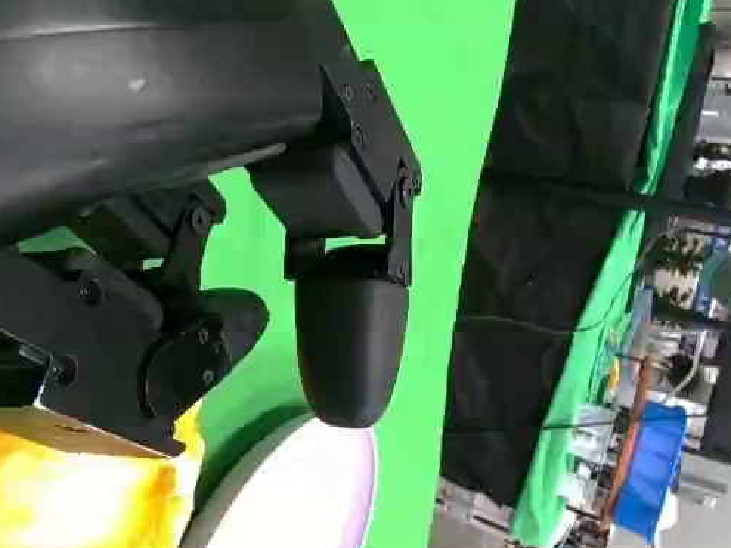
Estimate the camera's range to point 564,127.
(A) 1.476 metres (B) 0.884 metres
(B)
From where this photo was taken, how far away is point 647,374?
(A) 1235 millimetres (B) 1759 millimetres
(A)
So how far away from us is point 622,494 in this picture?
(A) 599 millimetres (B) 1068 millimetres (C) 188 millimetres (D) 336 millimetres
(B)
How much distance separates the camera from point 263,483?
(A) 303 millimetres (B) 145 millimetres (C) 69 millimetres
(A)
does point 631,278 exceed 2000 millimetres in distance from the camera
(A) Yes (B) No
(B)
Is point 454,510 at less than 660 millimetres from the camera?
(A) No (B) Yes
(A)
